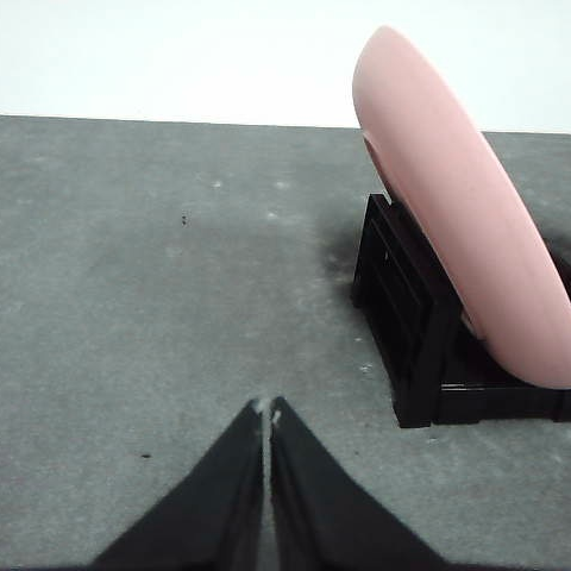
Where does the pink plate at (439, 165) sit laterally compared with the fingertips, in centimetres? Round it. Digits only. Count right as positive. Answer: 6
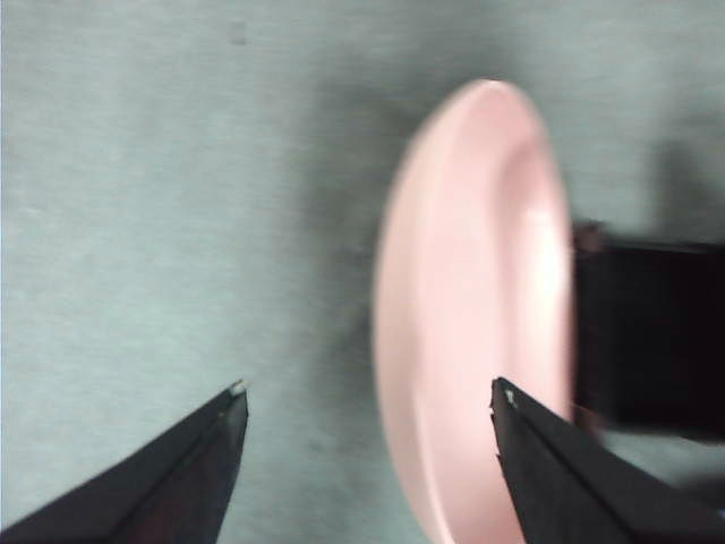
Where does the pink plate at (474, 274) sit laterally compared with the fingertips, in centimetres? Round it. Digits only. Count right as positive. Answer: 5
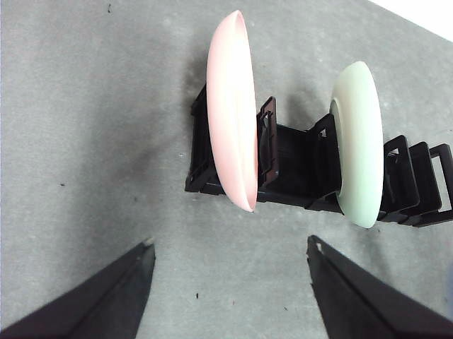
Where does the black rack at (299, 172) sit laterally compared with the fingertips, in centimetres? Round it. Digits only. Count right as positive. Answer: 9
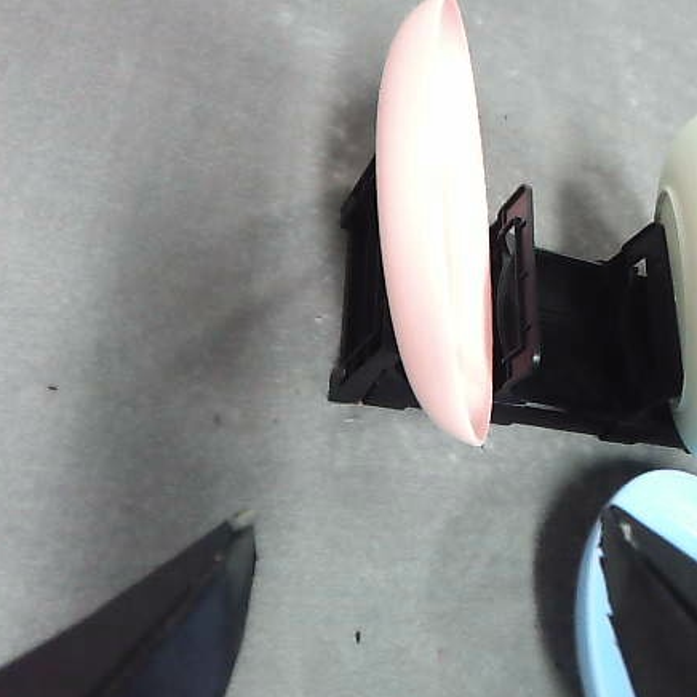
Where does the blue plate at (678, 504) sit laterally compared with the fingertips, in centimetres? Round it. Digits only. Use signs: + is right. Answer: 14
